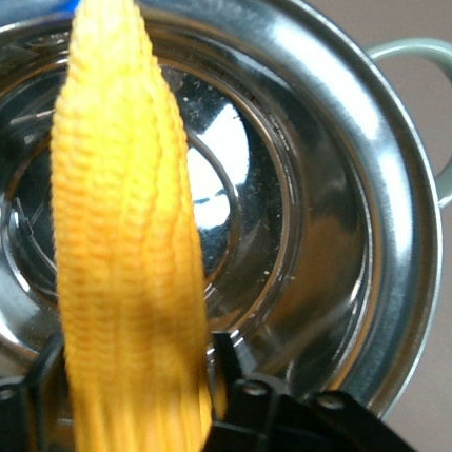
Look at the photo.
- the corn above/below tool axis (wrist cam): 5.0 cm up
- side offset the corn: 0.3 cm left
